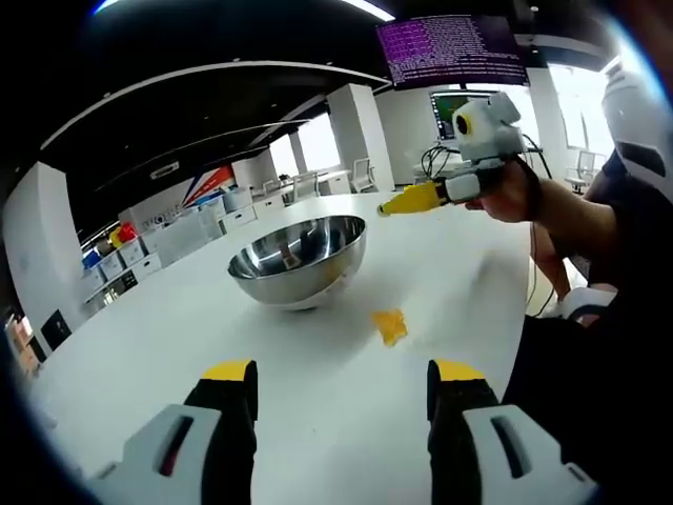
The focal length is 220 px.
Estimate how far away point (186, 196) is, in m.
5.82
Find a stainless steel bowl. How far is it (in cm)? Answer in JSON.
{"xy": [292, 251], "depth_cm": 36.9}
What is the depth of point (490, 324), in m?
0.19
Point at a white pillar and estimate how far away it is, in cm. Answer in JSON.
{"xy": [353, 113], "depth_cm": 362.0}
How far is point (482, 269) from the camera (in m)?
0.28
